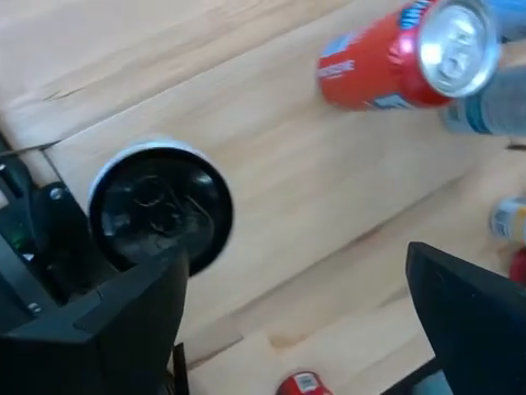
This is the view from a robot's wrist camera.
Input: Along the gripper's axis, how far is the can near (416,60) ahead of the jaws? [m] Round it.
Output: Roughly 0.11 metres
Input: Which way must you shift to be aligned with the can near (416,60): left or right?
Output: Right
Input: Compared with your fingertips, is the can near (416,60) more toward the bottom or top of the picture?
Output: Top
